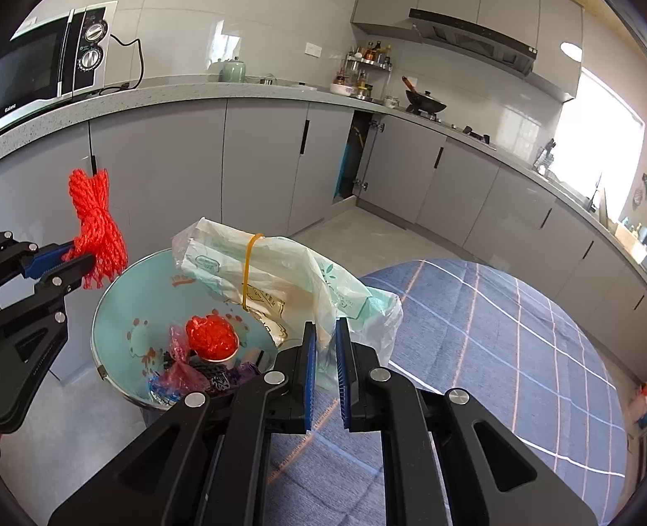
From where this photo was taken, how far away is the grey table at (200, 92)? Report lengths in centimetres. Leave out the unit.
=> 47.8
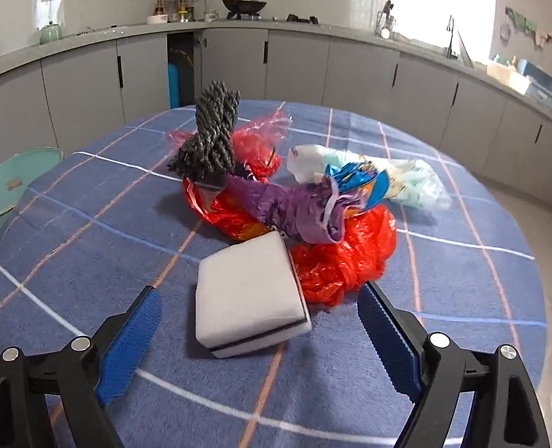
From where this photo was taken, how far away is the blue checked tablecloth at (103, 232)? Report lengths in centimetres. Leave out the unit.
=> 19.6
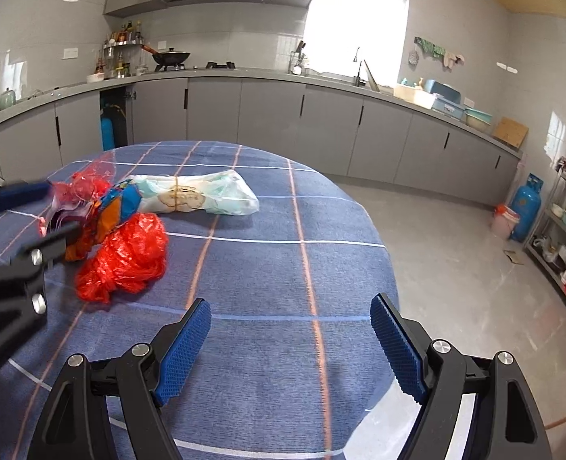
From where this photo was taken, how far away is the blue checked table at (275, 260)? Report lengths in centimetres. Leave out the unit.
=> 21.5
